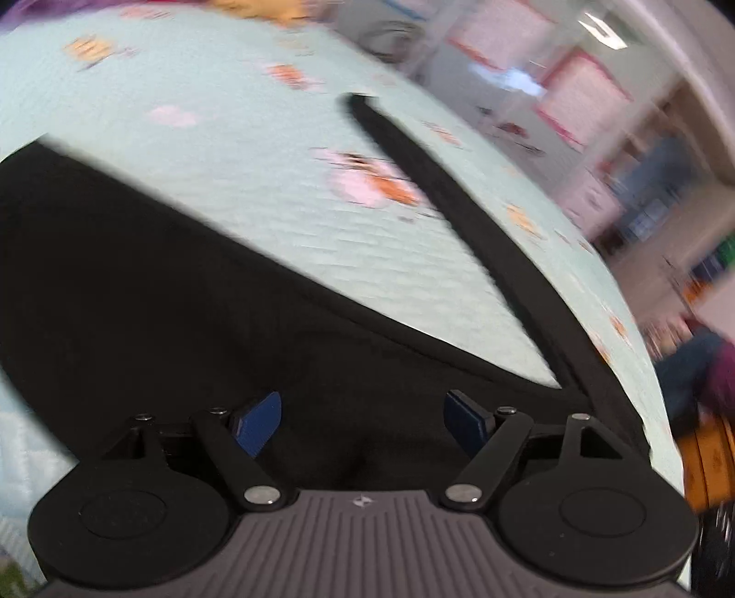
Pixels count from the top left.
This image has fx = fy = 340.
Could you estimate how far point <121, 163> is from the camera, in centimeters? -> I'd say 19.5cm.
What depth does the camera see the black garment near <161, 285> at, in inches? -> The camera is 6.6in from the black garment near <161, 285>.
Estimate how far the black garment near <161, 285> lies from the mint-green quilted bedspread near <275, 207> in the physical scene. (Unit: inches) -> 4.9in or so.
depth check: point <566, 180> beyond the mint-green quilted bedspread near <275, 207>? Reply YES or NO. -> YES
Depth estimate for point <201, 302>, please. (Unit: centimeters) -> Somewhere near 17.8cm.
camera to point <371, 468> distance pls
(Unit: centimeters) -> Looks like 18.0cm.
